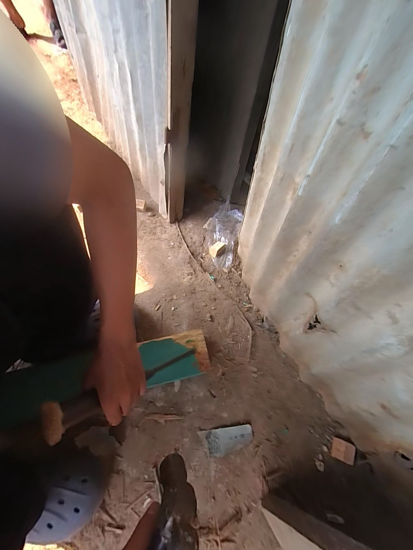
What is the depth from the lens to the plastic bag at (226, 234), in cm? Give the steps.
Edges: (228, 197), (212, 262)
True size parallel to the image plane: about 22.1 cm
Apparent size = sqrt((228 - 212)^2 + (262 - 197)^2) = 67 px
Focal length: about 220 px
Depth = focal length * true size / apparent size = 220 * 22.1 / 67 = 72.6 cm
